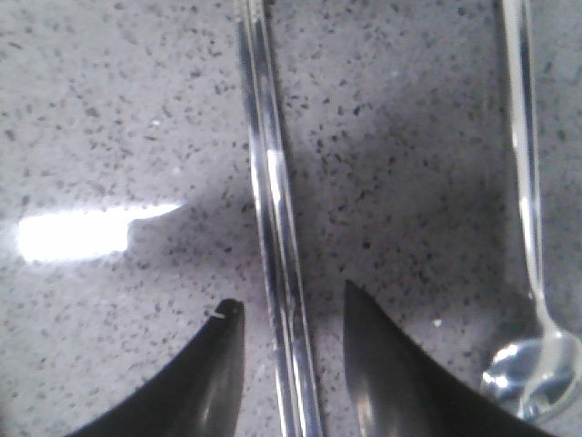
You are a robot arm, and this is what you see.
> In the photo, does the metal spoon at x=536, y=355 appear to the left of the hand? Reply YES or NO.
NO
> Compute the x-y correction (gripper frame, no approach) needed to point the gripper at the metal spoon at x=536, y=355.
It's 3.1 inches right and 1.1 inches down.
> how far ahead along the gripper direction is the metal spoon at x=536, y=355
Close to 1.1 inches.
